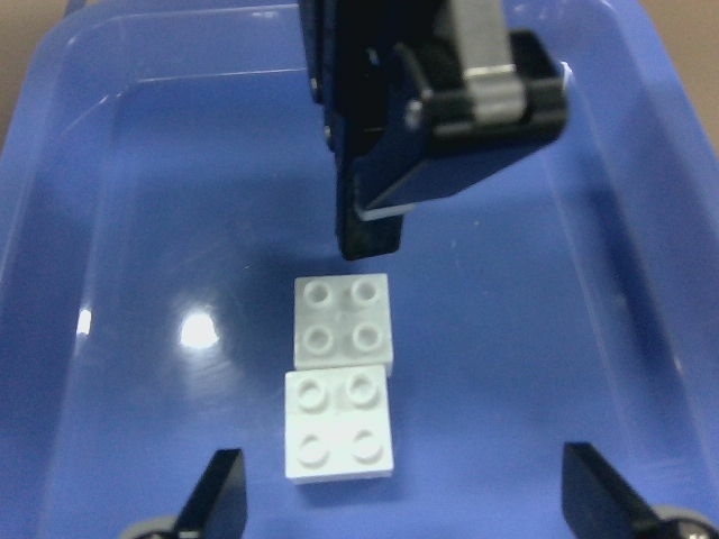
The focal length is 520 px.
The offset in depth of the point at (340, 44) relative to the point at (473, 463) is -2 inches.
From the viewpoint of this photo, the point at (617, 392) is 7 inches away.
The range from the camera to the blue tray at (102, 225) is 8 inches.
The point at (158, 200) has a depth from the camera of 9 inches.
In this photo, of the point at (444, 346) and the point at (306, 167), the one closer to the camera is the point at (444, 346).
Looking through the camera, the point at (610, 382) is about 7 inches away.
